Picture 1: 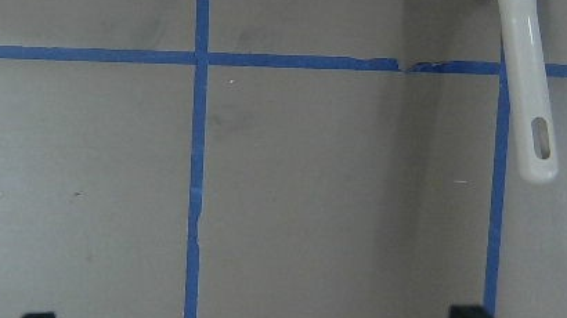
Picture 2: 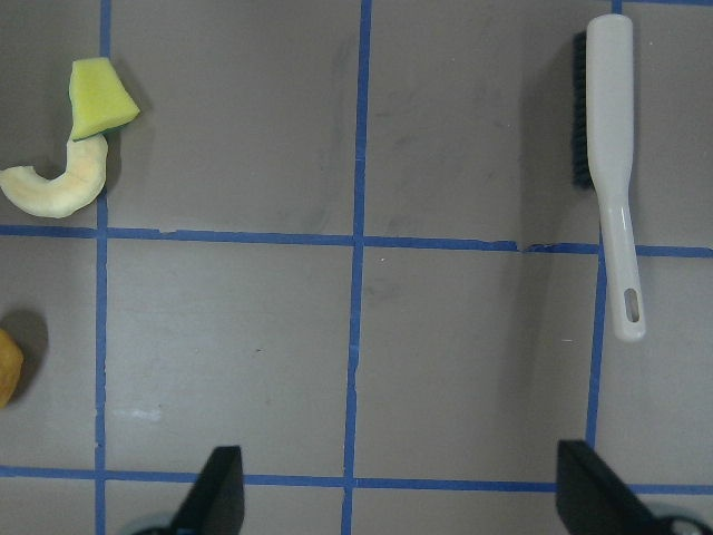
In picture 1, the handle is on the right.
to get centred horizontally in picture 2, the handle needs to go left.
